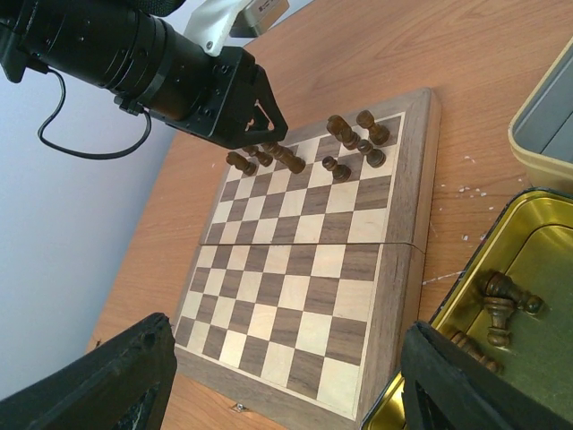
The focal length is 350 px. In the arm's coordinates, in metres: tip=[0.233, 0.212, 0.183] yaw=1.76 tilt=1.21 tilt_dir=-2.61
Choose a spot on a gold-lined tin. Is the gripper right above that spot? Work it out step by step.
Gold-lined tin: pixel (527, 260)
Going straight down, the gripper lands at: (478, 390)
Offset right in the picture ~ 0.043 m
Offset up in the picture ~ 0.070 m
Picture right, in the arm's axes = (cos(yaw), sin(yaw)) = (cos(1.76), sin(1.76)) = (-0.188, 0.982)
Picture up, in the arm's axes = (-sin(yaw), cos(yaw)) = (-0.982, -0.188)
Move = offset right * picture right + offset up * picture up = 0.043 * (-0.188, 0.982) + 0.070 * (-0.982, -0.188) = (-0.077, 0.029) m
New position = tip + move = (0.233, 0.212) + (-0.077, 0.029) = (0.156, 0.241) m
Length of the move = sqrt((-0.077)**2 + 0.029**2) = 0.082 m
Lined up (within 0.02 m)? 0.082 >= 0.02, so no
